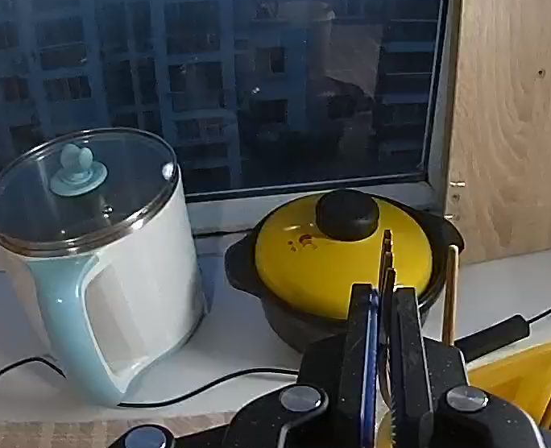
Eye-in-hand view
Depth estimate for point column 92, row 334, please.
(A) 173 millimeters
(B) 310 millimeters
B
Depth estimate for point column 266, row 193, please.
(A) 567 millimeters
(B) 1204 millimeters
A
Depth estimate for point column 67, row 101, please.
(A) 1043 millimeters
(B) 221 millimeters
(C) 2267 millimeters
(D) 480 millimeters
D
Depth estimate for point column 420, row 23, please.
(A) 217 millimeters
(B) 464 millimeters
B
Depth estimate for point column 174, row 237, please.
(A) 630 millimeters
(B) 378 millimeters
B
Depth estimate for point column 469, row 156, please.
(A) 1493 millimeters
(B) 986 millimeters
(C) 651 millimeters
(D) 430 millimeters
D
